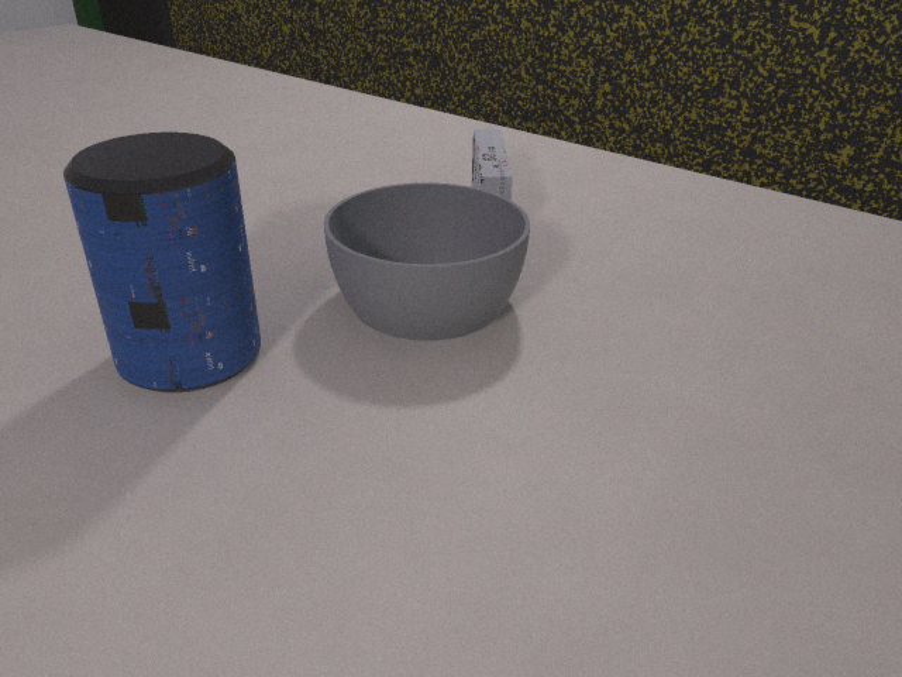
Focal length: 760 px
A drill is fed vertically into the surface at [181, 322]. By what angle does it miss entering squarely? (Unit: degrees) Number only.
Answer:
90
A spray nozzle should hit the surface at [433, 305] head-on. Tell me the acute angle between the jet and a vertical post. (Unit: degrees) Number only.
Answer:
78
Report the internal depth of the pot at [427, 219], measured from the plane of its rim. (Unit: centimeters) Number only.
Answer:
5.0
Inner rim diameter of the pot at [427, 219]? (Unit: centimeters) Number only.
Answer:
11.1
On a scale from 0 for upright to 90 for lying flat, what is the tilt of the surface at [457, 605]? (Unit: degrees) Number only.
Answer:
90
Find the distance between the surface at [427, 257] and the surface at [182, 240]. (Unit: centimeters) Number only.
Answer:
19.0
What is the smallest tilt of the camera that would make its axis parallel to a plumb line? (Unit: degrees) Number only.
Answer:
58
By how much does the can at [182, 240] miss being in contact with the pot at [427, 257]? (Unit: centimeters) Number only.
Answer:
4.4
